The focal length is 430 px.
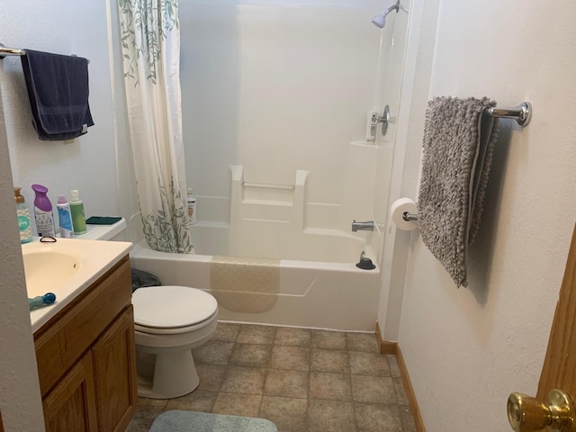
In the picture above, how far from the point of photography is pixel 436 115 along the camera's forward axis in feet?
4.47

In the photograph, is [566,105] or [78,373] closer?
[566,105]

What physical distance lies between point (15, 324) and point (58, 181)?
4.45 ft

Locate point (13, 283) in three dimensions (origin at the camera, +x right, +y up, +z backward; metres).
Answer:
(-0.43, -0.10, -0.67)

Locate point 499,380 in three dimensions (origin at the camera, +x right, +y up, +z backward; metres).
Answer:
(0.53, -0.41, -1.08)

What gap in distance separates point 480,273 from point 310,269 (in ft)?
4.12

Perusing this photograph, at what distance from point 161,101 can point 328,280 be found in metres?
1.34

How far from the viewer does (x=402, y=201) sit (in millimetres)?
1887

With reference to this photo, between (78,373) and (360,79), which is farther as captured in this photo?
(360,79)

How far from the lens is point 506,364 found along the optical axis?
41.4 inches

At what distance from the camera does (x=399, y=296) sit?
7.15 ft

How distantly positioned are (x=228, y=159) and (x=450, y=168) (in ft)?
6.82

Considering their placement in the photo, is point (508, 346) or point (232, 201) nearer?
point (508, 346)

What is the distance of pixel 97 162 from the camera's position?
2.20 m

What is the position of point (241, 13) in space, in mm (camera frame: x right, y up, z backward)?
(-301, 1310, -2807)

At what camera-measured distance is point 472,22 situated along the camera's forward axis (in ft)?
4.56

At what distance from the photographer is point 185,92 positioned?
2969 mm

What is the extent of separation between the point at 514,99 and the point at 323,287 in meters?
1.57

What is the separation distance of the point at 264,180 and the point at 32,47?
66.5 inches

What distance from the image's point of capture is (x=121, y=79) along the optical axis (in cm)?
235

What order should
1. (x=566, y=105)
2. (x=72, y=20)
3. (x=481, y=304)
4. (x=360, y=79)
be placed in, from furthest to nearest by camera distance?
(x=360, y=79) > (x=72, y=20) > (x=481, y=304) > (x=566, y=105)

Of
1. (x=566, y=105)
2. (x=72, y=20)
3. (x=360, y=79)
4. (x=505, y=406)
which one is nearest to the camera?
(x=566, y=105)

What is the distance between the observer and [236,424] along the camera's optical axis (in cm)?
179
